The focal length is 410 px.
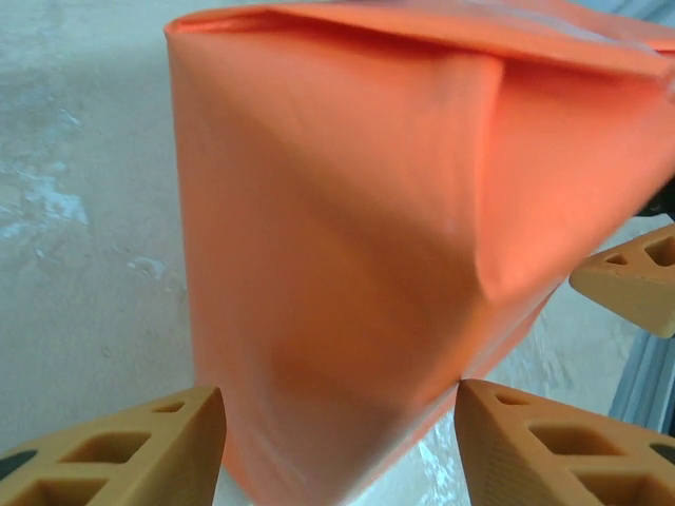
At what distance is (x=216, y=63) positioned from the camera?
0.231ft

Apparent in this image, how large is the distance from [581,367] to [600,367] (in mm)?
24

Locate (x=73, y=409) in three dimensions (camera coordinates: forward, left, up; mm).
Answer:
(151, 97, -59)

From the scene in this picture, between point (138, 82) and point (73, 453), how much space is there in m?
0.20

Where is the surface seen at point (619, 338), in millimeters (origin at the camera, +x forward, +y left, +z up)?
(329, -232, -72)

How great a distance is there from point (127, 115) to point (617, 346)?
1.245ft

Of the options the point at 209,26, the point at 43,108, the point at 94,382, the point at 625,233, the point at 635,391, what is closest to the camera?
the point at 209,26

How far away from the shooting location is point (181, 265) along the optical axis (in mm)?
188

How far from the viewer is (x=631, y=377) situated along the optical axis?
32.0 centimetres

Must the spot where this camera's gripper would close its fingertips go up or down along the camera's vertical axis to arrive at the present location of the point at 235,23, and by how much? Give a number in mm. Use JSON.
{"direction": "up", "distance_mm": 75}

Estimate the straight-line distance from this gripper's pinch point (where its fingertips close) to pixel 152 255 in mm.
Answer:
125

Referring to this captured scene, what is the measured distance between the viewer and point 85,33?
20.4 centimetres

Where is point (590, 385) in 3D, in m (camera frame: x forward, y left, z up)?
(0.293, -0.185, -0.097)

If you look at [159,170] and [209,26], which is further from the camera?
[159,170]

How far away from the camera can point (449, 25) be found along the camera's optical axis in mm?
74

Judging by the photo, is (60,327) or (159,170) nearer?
(60,327)

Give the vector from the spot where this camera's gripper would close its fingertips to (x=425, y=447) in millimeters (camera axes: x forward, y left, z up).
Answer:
(120, -47, -69)

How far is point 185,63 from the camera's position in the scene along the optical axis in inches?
2.82

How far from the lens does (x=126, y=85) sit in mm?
204

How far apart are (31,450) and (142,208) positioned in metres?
0.14

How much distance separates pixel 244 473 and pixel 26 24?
0.22 meters

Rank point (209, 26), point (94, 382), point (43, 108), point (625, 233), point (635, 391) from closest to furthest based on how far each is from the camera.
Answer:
point (209, 26) → point (94, 382) → point (43, 108) → point (635, 391) → point (625, 233)

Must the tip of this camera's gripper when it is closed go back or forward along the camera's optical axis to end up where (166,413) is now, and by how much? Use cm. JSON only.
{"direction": "back", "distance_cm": 1.7}

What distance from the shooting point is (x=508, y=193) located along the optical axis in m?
0.07

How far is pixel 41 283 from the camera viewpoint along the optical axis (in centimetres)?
16.0

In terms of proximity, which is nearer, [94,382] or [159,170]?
[94,382]
